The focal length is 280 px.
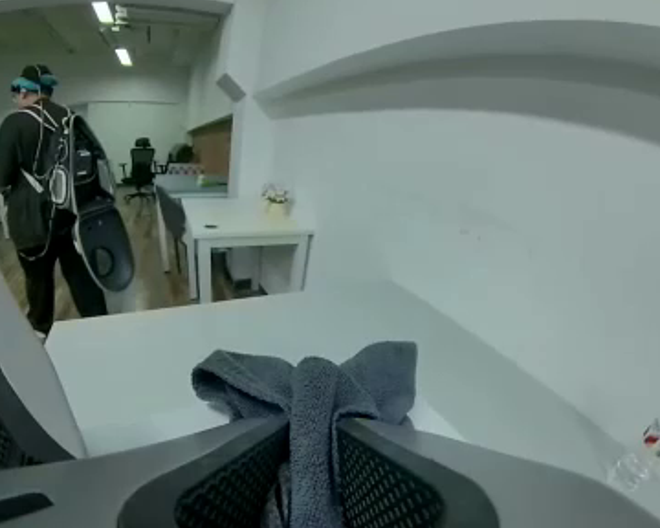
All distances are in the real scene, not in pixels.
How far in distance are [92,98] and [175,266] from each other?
411.5 centimetres

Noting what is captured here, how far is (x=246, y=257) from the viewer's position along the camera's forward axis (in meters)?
2.101

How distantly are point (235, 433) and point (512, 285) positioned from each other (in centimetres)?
72.3

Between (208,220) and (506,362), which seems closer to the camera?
(506,362)

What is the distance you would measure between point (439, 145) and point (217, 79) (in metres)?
1.803

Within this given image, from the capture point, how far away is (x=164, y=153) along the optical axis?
4.509 metres

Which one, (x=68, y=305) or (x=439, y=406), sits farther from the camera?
(x=68, y=305)

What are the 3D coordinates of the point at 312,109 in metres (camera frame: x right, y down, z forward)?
(-0.081, -0.798, 1.333)

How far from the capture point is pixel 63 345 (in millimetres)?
395

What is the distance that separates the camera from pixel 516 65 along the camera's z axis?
0.534m

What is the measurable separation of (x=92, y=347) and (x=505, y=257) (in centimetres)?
94.1

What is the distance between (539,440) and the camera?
0.393m

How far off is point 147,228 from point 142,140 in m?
2.060

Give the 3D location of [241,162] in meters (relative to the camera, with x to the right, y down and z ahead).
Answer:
(-0.615, -0.723, 1.838)

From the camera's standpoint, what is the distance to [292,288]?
161.6 centimetres

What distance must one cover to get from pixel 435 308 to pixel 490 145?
0.485m

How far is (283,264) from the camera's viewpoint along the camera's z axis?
1717 mm

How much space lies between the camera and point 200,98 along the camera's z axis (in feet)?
12.537

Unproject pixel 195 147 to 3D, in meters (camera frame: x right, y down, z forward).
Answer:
(-2.433, -2.174, 4.578)

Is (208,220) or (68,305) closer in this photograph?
(208,220)

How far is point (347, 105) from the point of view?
3.616 feet

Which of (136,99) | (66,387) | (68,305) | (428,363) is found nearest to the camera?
(66,387)

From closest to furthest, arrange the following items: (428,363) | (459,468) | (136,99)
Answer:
(459,468) → (428,363) → (136,99)
